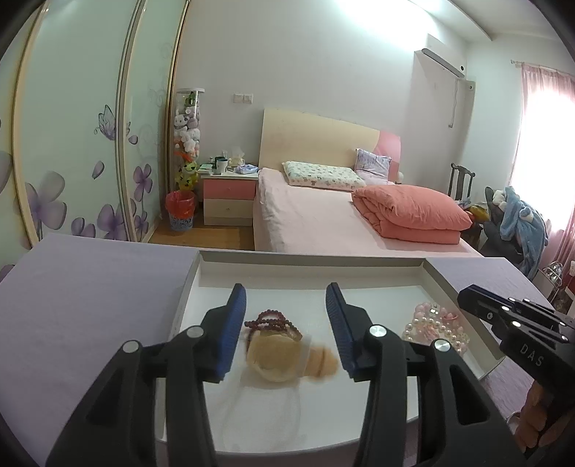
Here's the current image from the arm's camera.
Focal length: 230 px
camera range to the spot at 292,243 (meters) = 0.96
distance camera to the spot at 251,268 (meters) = 0.26
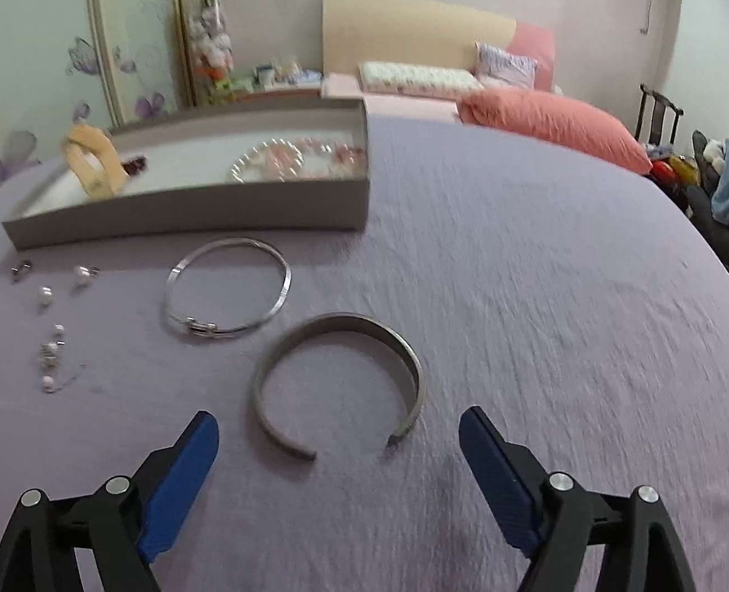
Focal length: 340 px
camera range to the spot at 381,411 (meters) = 0.13
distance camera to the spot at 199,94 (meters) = 1.73
